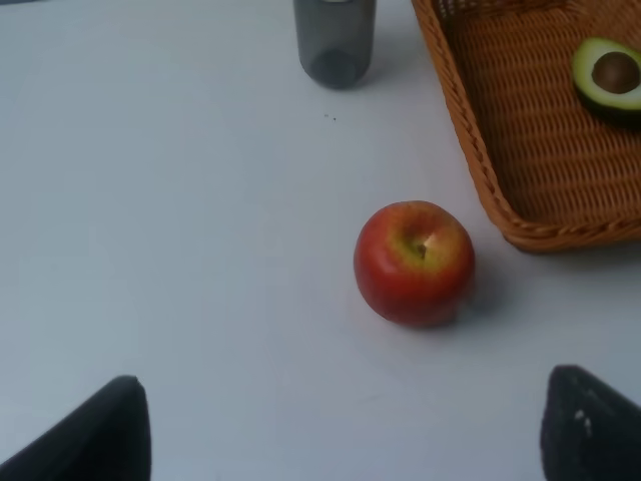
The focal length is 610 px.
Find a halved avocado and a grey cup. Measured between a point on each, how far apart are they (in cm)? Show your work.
Halved avocado: pixel (608, 79), depth ≈ 46.6 cm
Grey cup: pixel (334, 38), depth ≈ 48.4 cm
Offset in the image plane ≈ 21.1 cm
Depth offset = 48.4 − 46.6 = 1.8 cm
Straight-line distance = √(offset in the image plane² + depth offset²) = √(21.1² + 1.8²) = 21.2 cm
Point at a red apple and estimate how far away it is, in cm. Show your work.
Position in the image: (414, 261)
Edge pixels: (414, 200), (414, 327)
Size in pixels = 327 − 200 = 127 px
Physical size ≈ 8.4 cm
Depth = focal length × physical size / size in pixels = 610 × 8.4 / 127 = 40.3 cm
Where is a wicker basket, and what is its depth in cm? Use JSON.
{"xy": [506, 150], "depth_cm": 48.5}
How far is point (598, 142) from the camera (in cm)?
48.9
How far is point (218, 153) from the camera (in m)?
0.506
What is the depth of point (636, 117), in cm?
46.1
